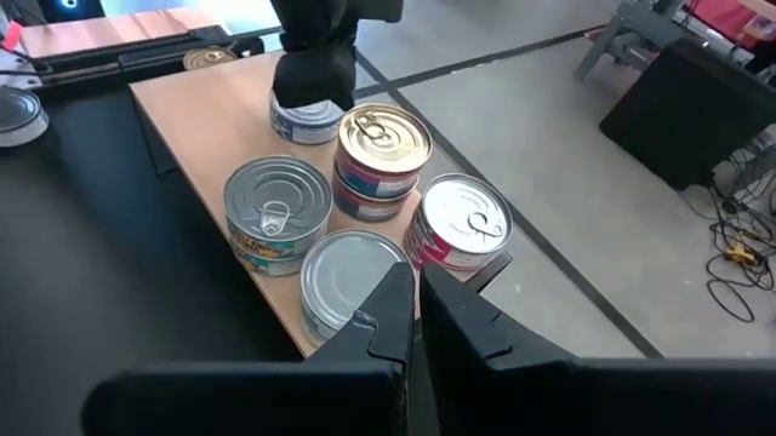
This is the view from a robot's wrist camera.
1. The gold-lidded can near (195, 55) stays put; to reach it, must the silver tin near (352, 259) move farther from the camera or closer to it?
farther
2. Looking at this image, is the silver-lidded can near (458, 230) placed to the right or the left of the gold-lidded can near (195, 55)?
right
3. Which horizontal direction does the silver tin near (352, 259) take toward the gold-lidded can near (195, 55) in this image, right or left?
left
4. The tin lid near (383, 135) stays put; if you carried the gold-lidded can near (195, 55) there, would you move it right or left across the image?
right
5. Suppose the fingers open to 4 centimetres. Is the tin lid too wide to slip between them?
yep
